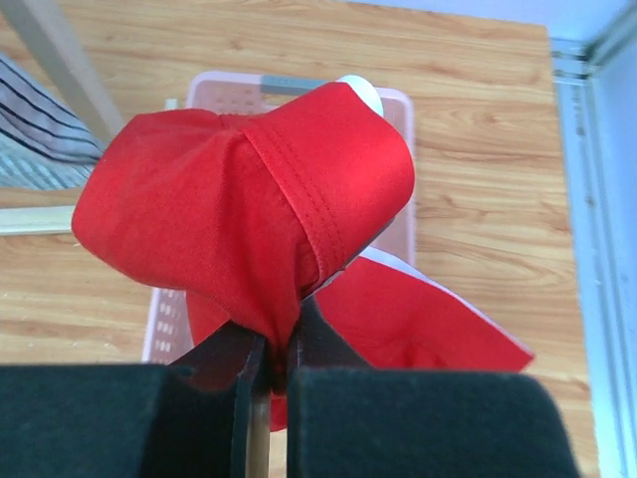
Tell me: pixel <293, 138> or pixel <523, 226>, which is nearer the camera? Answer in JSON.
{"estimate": "pixel <293, 138>"}

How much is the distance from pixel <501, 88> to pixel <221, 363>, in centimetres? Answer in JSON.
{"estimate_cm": 55.1}

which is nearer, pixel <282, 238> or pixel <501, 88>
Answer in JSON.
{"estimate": "pixel <282, 238>"}

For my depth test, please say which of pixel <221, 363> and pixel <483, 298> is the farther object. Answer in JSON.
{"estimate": "pixel <483, 298>"}

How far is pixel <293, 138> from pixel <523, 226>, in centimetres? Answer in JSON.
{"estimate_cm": 43.4}

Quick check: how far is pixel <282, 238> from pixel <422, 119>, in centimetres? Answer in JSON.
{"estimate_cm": 44.3}

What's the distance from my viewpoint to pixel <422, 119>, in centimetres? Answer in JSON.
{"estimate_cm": 50.2}

